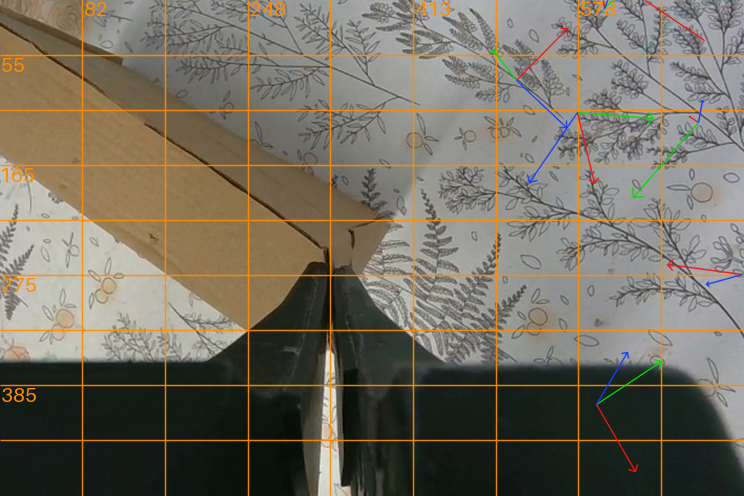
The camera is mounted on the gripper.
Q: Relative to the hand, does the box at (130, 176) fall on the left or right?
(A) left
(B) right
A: (A)
